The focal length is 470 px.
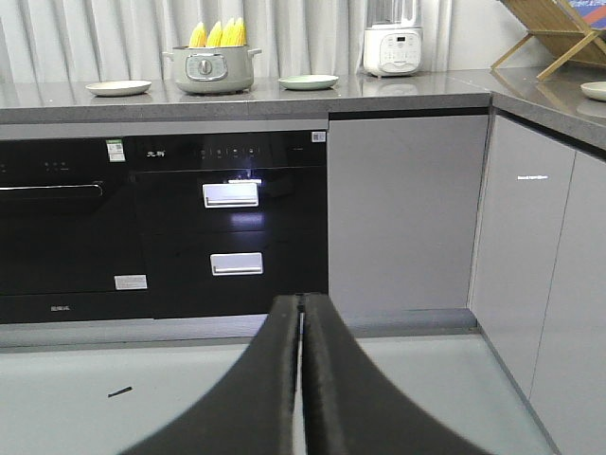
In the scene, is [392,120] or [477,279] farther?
[477,279]

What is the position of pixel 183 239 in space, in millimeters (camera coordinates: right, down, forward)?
(-377, 81, 1501)

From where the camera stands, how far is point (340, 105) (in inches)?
52.34

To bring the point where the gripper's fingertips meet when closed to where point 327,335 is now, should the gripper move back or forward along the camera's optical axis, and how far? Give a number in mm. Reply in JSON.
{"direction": "back", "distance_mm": 26}

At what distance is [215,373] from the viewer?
1.51 metres

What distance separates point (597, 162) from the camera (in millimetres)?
872

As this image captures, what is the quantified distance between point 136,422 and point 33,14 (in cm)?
154.7

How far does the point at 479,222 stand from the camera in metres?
1.47

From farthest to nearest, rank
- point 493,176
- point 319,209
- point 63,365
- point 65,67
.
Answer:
point 65,67 → point 63,365 → point 319,209 → point 493,176

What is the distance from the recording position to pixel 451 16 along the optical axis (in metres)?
1.83

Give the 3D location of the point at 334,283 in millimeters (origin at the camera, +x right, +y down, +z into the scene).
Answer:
(111, 235, 1574)

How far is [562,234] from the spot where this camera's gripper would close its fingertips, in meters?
1.03

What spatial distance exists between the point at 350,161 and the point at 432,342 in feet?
2.28

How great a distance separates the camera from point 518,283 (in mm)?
1215

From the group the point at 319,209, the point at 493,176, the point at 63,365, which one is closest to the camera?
the point at 493,176

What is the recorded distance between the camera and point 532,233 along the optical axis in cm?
113.0

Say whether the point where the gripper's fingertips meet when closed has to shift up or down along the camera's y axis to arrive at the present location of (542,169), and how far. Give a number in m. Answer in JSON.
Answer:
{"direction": "up", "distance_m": 0.132}

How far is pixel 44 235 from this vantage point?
1.48 metres

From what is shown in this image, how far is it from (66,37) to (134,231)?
37.81 inches

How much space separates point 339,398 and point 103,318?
5.612 ft

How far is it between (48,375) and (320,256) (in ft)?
3.14

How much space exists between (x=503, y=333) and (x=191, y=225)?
0.97 m

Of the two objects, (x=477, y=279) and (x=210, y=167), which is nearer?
(x=210, y=167)

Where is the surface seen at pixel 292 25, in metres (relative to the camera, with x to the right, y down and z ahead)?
(-0.037, -0.740, 1.845)

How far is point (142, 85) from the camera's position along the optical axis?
4.890 ft

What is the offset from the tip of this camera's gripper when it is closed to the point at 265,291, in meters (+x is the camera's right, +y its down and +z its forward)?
(-0.122, 0.232, 1.465)

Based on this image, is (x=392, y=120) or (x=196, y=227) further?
(x=196, y=227)
